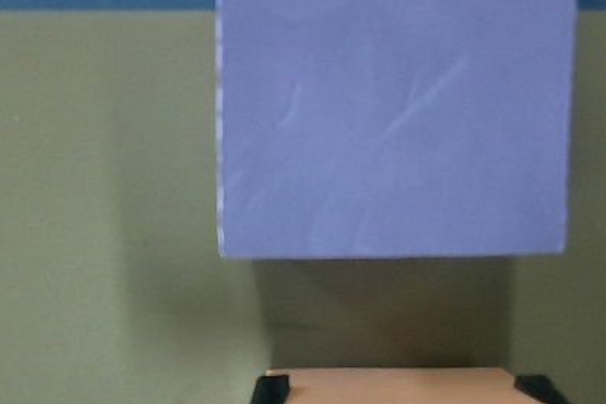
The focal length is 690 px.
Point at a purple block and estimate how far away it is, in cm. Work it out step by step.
Position in the image: (395, 38)
Opposite edges: (220, 79), (570, 79)
Size in the image = 570 − 220 = 350 px
Physical size ≈ 6.0 cm
Depth = focal length × physical size ÷ size in the image = 690 × 6.0 ÷ 350 = 11.8 cm
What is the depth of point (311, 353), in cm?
18.3
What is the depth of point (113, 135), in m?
0.174
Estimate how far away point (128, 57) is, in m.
0.172
